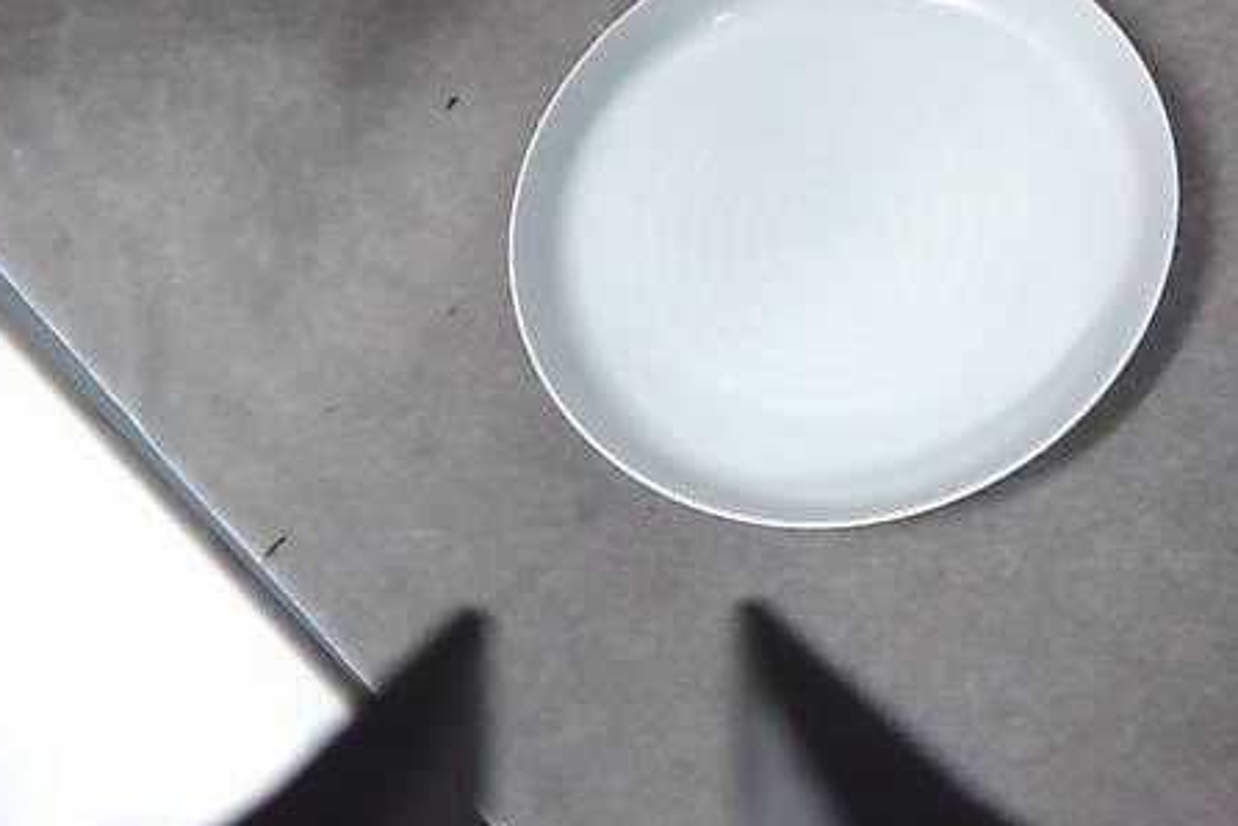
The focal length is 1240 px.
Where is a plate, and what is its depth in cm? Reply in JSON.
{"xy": [848, 220], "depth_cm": 36.2}
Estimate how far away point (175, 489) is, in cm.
41.6
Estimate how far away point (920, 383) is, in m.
0.34
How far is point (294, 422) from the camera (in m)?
0.40
